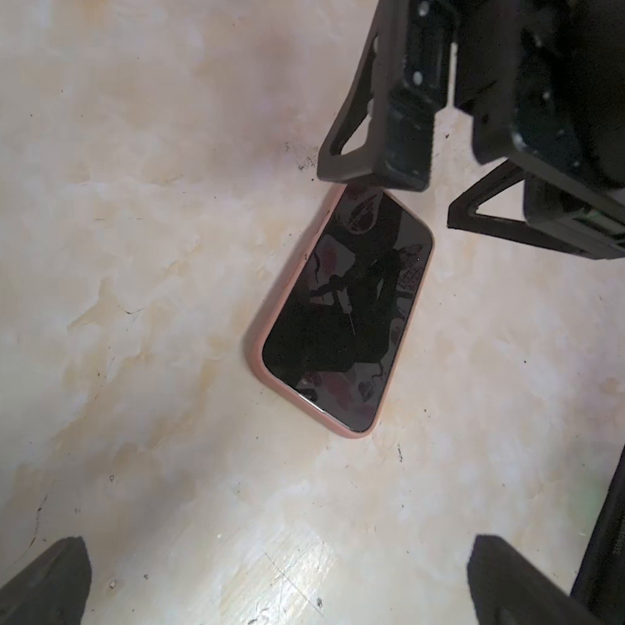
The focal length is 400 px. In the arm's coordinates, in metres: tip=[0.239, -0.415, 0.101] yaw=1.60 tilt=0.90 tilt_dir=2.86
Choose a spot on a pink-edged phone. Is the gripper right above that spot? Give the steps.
Pink-edged phone: at (328, 332)
Spot straight below the gripper: (197, 537)
Gap right in the picture: about 0.062 m
Gap up in the picture: about 0.092 m
Picture right, in the arm's axes = (cos(yaw), sin(yaw)) = (cos(1.60), sin(1.60)) = (-0.029, 1.000)
Picture up, in the arm's axes = (-sin(yaw), cos(yaw)) = (-1.000, -0.029)
Move = gap right * picture right + gap up * picture up = 0.062 * (-0.029, 1.000) + 0.092 * (-1.000, -0.029) = (-0.094, 0.059) m
Target = tip + move = (0.239, -0.415) + (-0.094, 0.059) = (0.145, -0.356) m
Length of the move = sqrt((-0.094)^2 + 0.059^2) = 0.111 m
Lined up (within 0.02 m)? 0.111 >= 0.02, so no
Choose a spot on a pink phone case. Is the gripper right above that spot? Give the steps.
Pink phone case: at (268, 313)
Spot straight below the gripper: (197, 537)
Gap right in the picture: about 0.031 m
Gap up in the picture: about 0.102 m
Picture right, in the arm's axes = (cos(yaw), sin(yaw)) = (cos(1.60), sin(1.60)) = (-0.029, 1.000)
Picture up, in the arm's axes = (-sin(yaw), cos(yaw)) = (-1.000, -0.029)
Move = gap right * picture right + gap up * picture up = 0.031 * (-0.029, 1.000) + 0.102 * (-1.000, -0.029) = (-0.103, 0.028) m
Target = tip + move = (0.239, -0.415) + (-0.103, 0.028) = (0.136, -0.387) m
Length of the move = sqrt((-0.103)^2 + 0.028^2) = 0.107 m
Lined up (within 0.02 m)? 0.107 >= 0.02, so no
